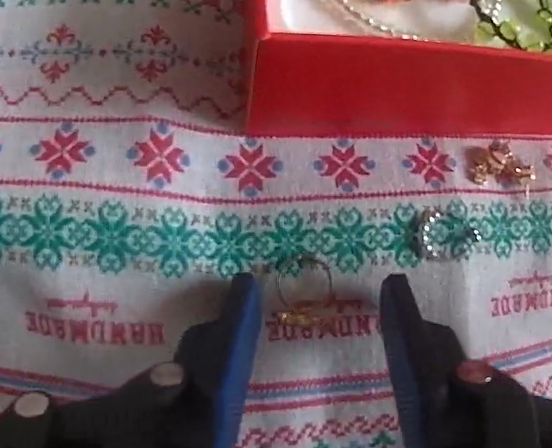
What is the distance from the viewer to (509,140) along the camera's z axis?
0.14 meters

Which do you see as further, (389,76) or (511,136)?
(511,136)

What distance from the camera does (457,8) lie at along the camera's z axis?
0.345 feet

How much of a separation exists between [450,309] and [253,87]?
0.09 metres

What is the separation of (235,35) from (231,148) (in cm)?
3.8

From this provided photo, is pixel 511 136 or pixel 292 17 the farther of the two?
pixel 511 136

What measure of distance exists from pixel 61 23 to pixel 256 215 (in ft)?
0.28

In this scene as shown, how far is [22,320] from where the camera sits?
108 millimetres

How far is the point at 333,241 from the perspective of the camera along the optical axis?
0.431 feet

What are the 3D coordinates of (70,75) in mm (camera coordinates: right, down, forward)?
(-62, -42, 119)

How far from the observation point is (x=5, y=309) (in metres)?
0.11

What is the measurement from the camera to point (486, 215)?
5.41 inches

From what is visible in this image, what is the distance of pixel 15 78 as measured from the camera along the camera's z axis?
0.12 m

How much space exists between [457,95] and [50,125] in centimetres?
11.2

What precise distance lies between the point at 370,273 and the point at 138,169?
7.2 cm

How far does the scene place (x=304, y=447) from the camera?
0.389ft

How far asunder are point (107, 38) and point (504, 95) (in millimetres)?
116

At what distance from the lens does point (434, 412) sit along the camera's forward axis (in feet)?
0.24

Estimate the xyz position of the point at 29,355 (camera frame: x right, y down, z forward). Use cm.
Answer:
(-6.8, 3.7, 10.9)

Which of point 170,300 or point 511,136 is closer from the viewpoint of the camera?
point 170,300

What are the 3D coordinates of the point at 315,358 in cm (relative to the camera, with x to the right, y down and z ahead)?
(1.1, 3.8, 12.5)
